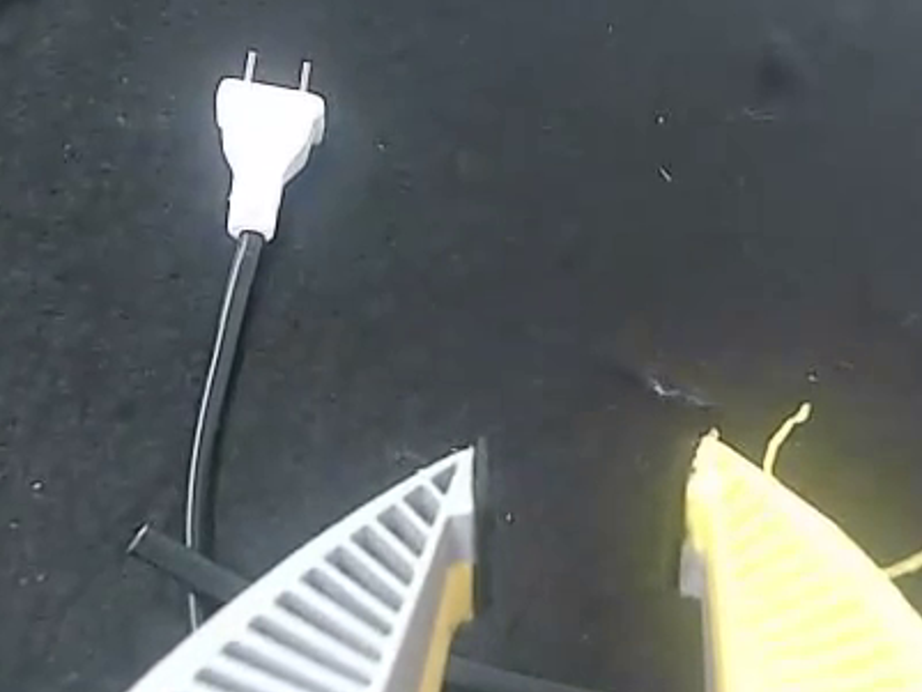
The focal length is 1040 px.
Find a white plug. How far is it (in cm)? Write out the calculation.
Pixel: (272, 125)
Endpoints: (224, 144), (313, 144)
Size in pixels = 313 - 224 = 89 px
True size ≈ 1.9 cm
Distance from the camera = focal length * true size / size in pixels = 1040 * 1.9 / 89 = 22.2 cm
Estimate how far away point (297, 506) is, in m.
0.195
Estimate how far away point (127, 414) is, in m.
0.197
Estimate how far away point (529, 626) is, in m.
0.192
